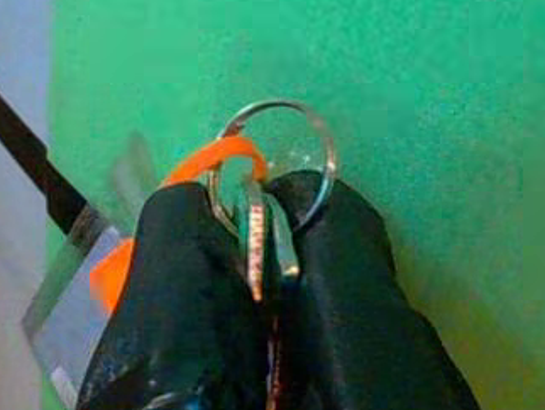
- the point at column 439, row 392 depth from viewpoint (millimetres): 70
- measured distance the point at column 439, row 392 to the point at column 307, row 246 (millimetres): 23
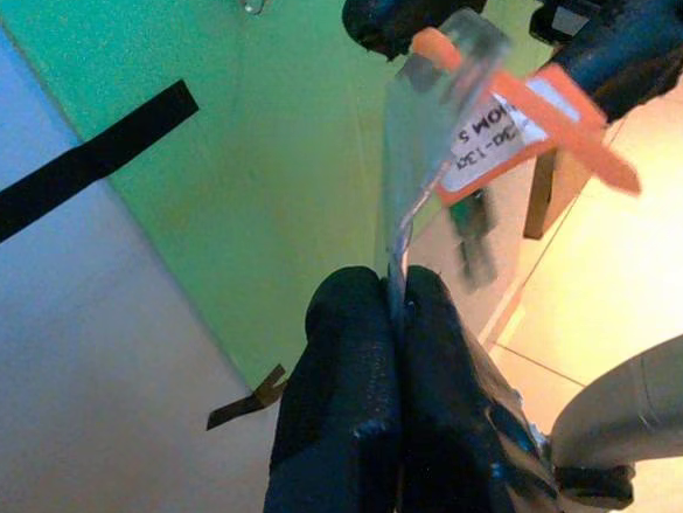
- the point at column 241, row 359 depth from viewpoint (millimetres): 346
- measured distance the point at column 217, row 380 to the point at column 117, row 323 (millimetres): 104
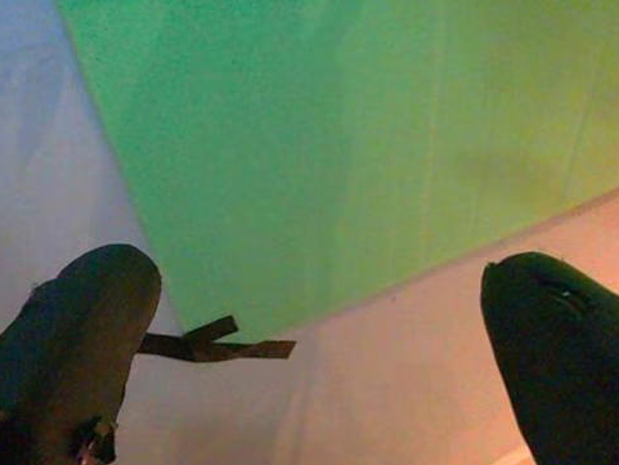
- the point at column 276, row 39 depth from viewpoint (millimetres): 251
- measured distance the point at column 274, row 77 to the point at column 276, row 39 (millimetres): 19
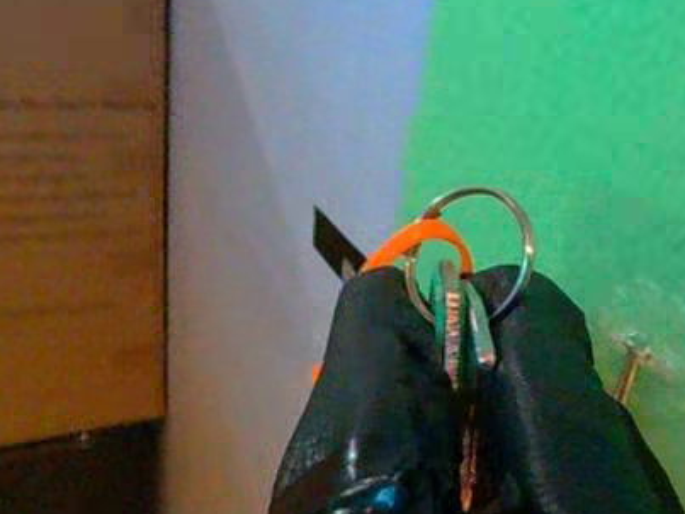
- the point at column 164, row 38 depth from viewpoint (millimetres): 479
- measured distance the point at column 63, row 106 to the point at column 164, row 38 (millimetres): 82
